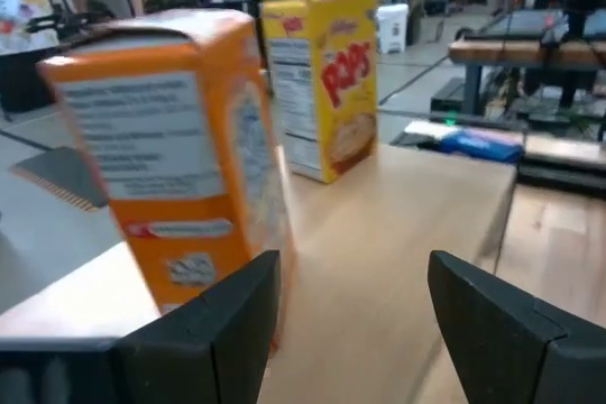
[INFO] fingertip move to the box at (320, 33) (m; positive means right and down and forward): [-0.01, -0.08, 0.14]
